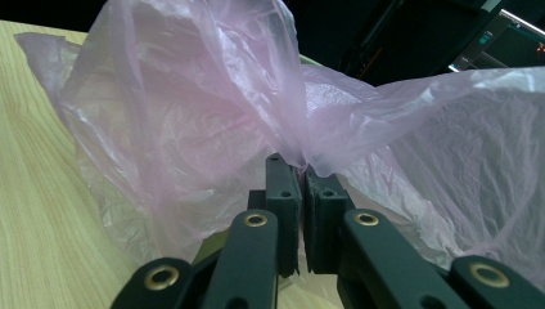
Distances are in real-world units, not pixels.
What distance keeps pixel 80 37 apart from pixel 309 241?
22.40 inches

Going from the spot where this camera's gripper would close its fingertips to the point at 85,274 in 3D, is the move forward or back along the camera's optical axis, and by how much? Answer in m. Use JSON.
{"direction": "forward", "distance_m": 0.129}

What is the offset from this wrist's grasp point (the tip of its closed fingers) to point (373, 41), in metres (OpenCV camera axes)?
(0.683, -0.774, 1.786)

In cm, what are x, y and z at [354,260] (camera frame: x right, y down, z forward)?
(1.8, 2.4, 6.2)

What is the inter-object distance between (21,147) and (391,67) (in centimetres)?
191.5

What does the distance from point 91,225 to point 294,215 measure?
0.272m

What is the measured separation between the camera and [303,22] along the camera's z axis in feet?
5.226

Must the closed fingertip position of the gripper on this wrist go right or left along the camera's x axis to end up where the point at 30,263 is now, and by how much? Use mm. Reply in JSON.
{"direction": "left", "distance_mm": 208}

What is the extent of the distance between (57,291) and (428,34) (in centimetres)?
196.1

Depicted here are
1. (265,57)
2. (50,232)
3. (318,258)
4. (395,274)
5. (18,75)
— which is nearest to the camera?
(395,274)

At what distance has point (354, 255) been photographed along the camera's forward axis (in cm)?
6.2

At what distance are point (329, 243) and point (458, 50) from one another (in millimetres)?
1853

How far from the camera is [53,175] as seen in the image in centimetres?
28.9

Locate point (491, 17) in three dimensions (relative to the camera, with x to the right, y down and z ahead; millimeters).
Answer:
(1140, -711, 1441)

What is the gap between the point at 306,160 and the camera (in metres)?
0.098

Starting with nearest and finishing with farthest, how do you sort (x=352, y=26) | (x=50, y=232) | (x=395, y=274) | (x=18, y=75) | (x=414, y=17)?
(x=395, y=274) → (x=50, y=232) → (x=18, y=75) → (x=352, y=26) → (x=414, y=17)

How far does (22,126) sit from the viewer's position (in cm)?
31.3

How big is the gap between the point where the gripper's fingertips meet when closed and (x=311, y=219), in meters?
0.036

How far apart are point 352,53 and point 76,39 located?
1.729m

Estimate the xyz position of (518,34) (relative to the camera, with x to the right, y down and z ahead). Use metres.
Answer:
(1.239, -0.604, 1.398)

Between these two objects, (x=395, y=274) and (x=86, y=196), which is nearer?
(x=395, y=274)

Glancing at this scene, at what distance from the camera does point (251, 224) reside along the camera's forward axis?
0.222ft

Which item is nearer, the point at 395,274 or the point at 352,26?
the point at 395,274

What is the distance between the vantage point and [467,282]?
50mm

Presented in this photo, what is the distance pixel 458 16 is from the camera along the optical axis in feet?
4.968

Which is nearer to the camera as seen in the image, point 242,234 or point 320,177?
point 242,234

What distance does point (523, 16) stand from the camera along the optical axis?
1.409 metres
